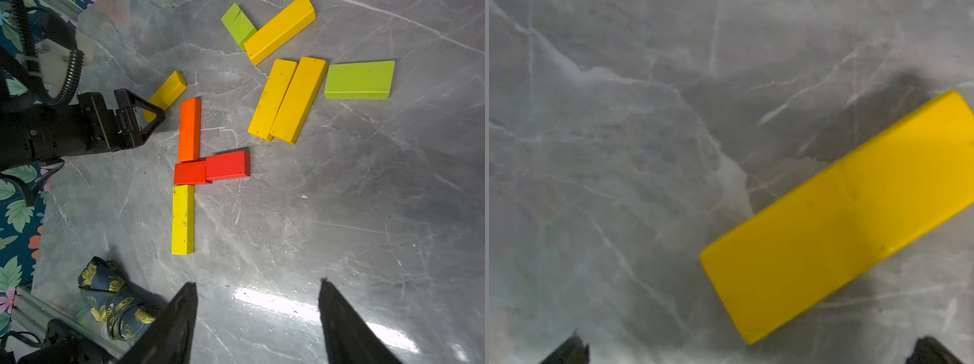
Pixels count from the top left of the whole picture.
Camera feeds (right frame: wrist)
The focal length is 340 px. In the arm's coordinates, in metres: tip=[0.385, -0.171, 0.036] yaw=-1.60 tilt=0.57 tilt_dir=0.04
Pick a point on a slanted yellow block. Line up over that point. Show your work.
Slanted yellow block: at (854, 213)
Spot straight below the gripper: (757, 346)
Error right in the image ≈ 0.029 m
Error up in the image ≈ 0.036 m
Image right, in the arm's axes = (cos(yaw), sin(yaw)) = (cos(-1.60), sin(-1.60)) = (-0.029, -1.000)
Image up, in the arm's axes = (-sin(yaw), cos(yaw)) = (1.000, -0.029)
Move = error right * image right + error up * image up = 0.029 * (-0.029, -1.000) + 0.036 * (1.000, -0.029) = (0.035, -0.030) m
Target = tip + move = (0.385, -0.171) + (0.035, -0.030) = (0.420, -0.201) m
Distance to move = sqrt(0.035^2 + (-0.030)^2) = 0.046 m
Already lined up (within 0.02 m)? 0.046 >= 0.02, so no
